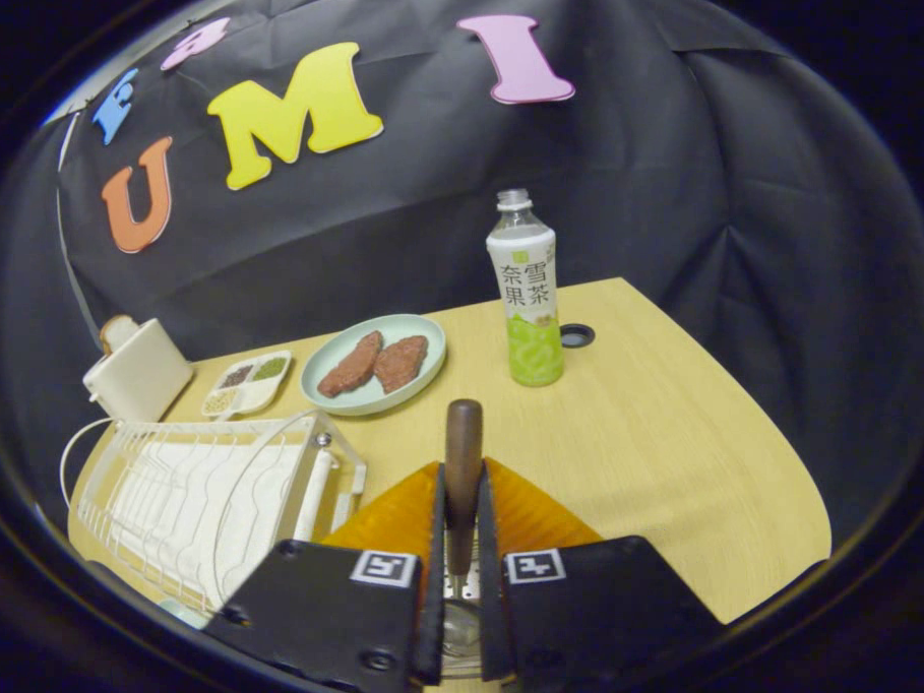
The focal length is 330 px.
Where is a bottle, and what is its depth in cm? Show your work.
Location: (528, 292)
Edge pixels: (499, 290), (556, 286)
Apparent size = sqrt((556 - 499)^2 + (290 - 286)^2) = 57 px
Physical size: about 4.8 cm
Distance from the camera = focal length * physical size / apparent size = 330 * 4.8 / 57 = 27.8 cm
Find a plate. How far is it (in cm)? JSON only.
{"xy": [373, 363], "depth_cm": 40.2}
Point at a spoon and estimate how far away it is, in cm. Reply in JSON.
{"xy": [463, 469], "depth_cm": 12.0}
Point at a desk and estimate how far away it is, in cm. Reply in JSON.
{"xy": [666, 439], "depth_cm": 23.2}
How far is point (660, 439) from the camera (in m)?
0.23
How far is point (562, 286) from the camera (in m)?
0.61
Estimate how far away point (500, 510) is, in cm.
9.9
